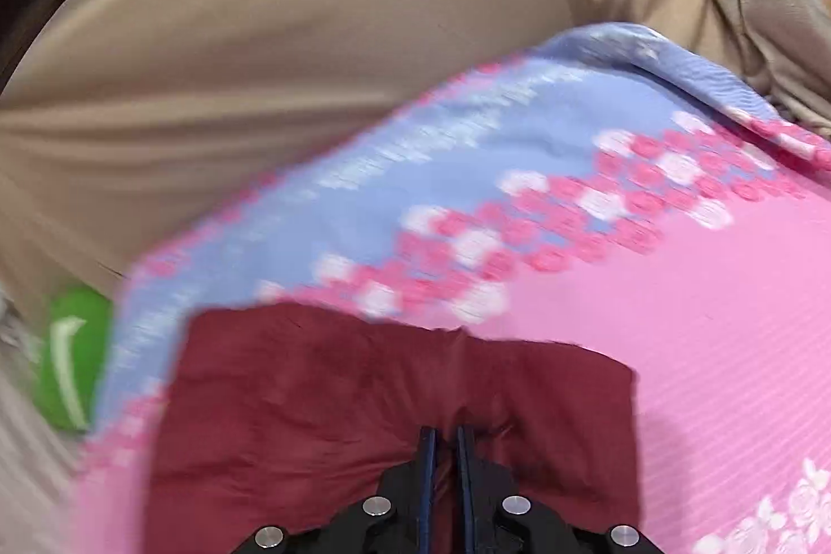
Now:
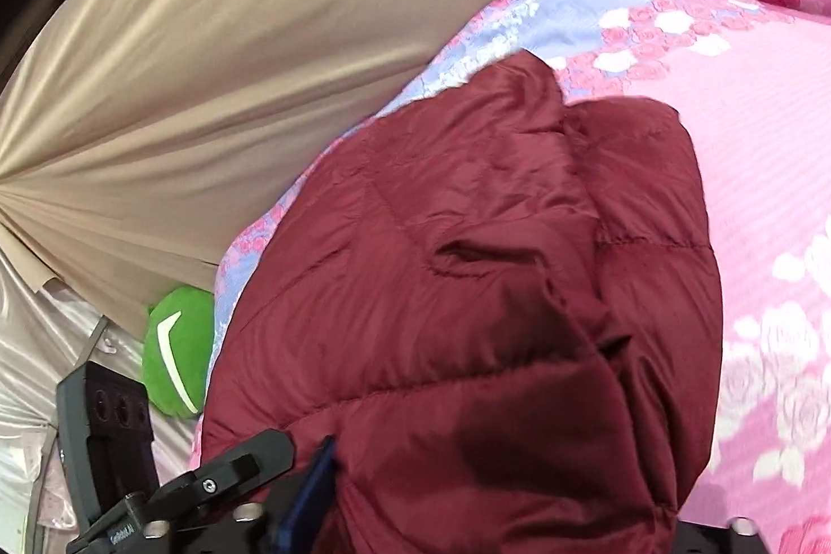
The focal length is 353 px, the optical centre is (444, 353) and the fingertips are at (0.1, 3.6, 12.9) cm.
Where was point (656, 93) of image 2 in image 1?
[637, 277]
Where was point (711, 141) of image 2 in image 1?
[682, 377]
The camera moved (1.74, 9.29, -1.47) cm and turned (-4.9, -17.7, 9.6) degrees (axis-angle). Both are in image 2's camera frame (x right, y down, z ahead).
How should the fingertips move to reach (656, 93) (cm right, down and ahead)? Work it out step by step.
In image 1: (637, 277)
Lens distortion: too large to triangulate
Depth ≈ 16.2 cm
Right of the camera ≈ 15.0 cm
Down from the camera ≈ -18.3 cm
Offset = (right, down, depth) − fingertips = (15.0, -18.3, 16.2) − (0.1, 3.6, 12.9) = (14.9, -21.9, 3.3) cm
If I closed now, would that point be between the fingertips? no
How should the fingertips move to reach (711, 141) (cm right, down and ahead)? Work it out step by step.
In image 1: (682, 377)
Lens distortion: too large to triangulate
Depth ≈ 12.2 cm
Right of the camera ≈ 14.5 cm
Down from the camera ≈ -11.5 cm
Offset = (right, down, depth) − fingertips = (14.5, -11.5, 12.2) − (0.1, 3.6, 12.9) = (14.4, -15.1, -0.7) cm
If I closed now, would that point be between the fingertips? no
